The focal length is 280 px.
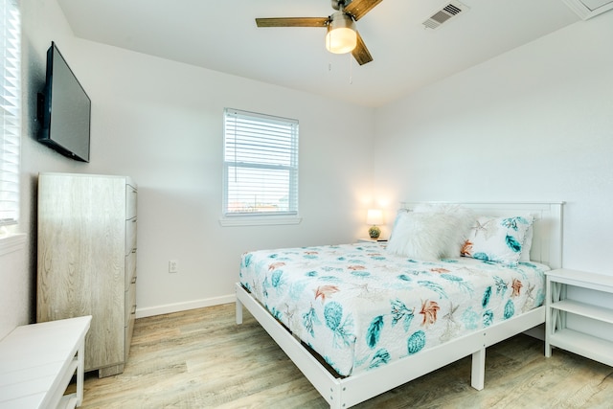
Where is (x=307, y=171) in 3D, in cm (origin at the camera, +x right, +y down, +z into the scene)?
(2, -42, 353)

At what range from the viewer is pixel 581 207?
2102 mm

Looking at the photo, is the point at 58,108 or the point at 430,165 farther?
the point at 430,165

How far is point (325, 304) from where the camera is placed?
4.30ft

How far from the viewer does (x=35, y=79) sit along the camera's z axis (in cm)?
157

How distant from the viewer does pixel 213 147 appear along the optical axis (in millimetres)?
2969

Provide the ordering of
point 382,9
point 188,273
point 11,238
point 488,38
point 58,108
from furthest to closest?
point 188,273
point 488,38
point 382,9
point 58,108
point 11,238

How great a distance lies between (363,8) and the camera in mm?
1615

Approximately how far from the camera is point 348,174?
12.7 feet

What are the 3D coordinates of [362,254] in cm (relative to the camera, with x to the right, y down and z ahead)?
(49, 43, 239)

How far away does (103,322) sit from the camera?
169 cm

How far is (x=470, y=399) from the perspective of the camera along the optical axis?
61.1 inches

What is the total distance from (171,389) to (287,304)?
0.85m

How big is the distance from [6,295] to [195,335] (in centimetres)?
129

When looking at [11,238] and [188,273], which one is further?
[188,273]

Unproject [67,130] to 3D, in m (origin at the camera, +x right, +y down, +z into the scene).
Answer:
(-1.54, -0.48, 1.77)

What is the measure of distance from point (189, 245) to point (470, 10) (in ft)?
10.4

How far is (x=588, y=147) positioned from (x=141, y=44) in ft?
12.4

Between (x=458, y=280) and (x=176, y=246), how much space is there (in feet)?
8.26

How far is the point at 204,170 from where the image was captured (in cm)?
293

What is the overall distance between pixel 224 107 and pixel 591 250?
348 centimetres

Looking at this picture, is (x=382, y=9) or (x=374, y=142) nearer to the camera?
(x=382, y=9)

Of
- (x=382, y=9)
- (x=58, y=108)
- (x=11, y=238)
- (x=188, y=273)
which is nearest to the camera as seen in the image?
(x=11, y=238)
